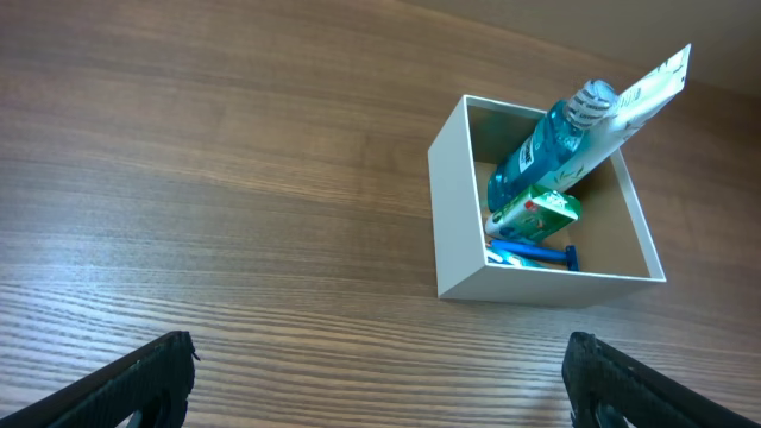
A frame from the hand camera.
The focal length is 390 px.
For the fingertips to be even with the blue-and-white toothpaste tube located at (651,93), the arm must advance 0.271 m.
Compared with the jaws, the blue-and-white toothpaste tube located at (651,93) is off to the right.
